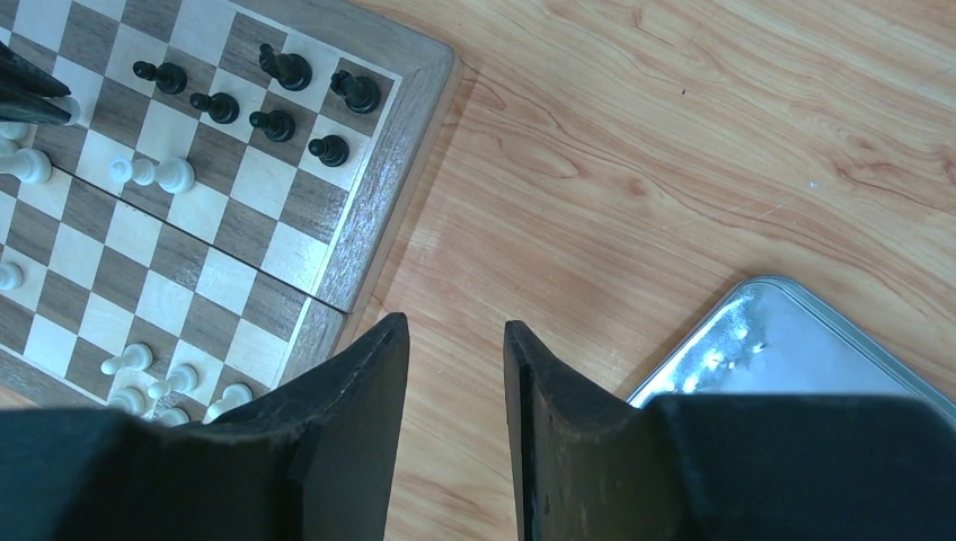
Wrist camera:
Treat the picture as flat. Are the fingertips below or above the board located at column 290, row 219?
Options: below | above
below
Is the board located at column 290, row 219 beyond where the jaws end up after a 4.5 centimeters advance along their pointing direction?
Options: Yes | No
Yes
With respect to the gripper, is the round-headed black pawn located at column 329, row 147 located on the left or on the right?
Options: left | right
left
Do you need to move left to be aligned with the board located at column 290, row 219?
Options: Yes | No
Yes
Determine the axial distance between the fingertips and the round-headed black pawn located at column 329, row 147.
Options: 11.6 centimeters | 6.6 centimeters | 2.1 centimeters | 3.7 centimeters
11.6 centimeters
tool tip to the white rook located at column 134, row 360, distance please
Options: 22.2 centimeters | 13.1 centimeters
22.2 centimeters
